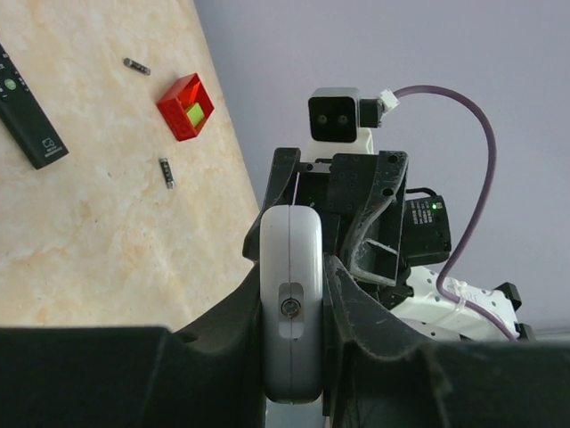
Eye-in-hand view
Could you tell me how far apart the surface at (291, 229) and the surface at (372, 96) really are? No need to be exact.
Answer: They're about 70 cm apart.
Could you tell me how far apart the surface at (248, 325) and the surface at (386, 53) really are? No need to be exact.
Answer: They're about 73 cm apart.
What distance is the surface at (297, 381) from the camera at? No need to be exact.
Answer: The camera is 10 cm from the surface at (297, 381).
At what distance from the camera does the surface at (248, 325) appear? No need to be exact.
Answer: 9 cm or so.
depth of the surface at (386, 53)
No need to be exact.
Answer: Around 72 cm.
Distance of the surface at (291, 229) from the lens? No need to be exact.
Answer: Estimated at 10 cm.
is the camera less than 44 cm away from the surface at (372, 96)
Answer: no
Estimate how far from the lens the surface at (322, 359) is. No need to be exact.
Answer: 10 cm.
